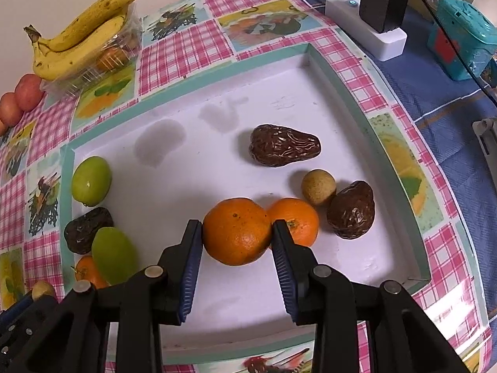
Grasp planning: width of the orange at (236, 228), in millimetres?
Approximately 32 mm.
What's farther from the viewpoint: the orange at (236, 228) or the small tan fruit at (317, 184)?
I'd go with the small tan fruit.
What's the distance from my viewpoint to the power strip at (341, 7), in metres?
Looks like 0.232 m.
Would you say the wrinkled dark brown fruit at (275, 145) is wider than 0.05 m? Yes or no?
No.
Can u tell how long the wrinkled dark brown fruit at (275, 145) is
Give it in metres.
Around 0.054 m long.
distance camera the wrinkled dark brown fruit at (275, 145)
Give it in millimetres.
Around 171 mm.
